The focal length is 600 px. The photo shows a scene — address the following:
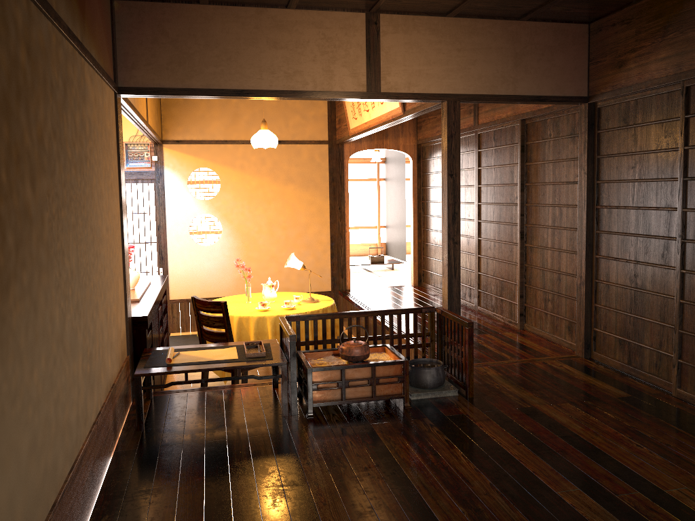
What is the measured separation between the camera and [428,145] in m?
8.11

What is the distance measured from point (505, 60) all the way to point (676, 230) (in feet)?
5.53

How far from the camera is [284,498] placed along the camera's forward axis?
2.67 m

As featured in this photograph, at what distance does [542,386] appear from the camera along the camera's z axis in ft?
13.5

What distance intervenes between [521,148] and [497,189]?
0.64 m

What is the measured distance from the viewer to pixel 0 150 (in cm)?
164

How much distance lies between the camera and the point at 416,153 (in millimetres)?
8415

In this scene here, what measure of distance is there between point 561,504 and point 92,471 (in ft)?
6.69

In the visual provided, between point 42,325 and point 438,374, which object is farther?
point 438,374

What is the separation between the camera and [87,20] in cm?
297

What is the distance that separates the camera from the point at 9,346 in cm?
166

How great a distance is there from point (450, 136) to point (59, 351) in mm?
3074

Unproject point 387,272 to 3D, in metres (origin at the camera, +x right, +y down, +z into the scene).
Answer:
(0.67, 0.49, 10.09)

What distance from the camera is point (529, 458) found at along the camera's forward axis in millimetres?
3017

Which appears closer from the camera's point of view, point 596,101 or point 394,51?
point 394,51

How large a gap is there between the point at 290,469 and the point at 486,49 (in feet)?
10.5

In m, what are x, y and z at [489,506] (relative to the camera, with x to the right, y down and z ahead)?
(0.60, 1.13, 2.57)

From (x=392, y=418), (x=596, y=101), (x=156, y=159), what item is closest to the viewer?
(x=392, y=418)

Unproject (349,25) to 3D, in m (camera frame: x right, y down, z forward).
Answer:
(0.01, -1.51, 4.17)

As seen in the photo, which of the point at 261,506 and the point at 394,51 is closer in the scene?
the point at 261,506

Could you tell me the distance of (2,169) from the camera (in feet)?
5.43

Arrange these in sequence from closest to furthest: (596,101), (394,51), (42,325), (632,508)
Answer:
(42,325) → (632,508) → (394,51) → (596,101)

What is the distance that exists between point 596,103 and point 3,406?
439 cm
